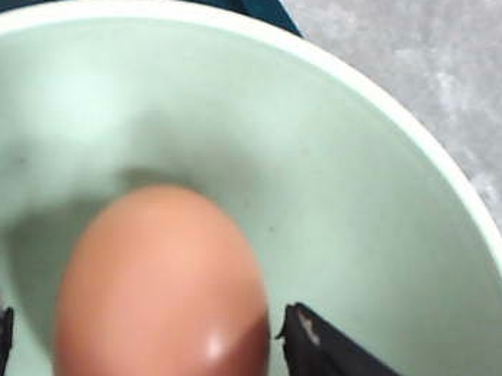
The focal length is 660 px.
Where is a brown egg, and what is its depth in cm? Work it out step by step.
Pixel: (163, 340)
Opposite edges: (52, 343), (270, 343)
Size in the image = 270 - 52 = 218 px
Physical size ≈ 3.9 cm
Depth = focal length × physical size / size in the image = 660 × 3.9 / 218 = 11.8 cm
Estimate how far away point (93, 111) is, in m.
0.135
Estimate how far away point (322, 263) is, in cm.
14.3
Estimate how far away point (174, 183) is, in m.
0.154
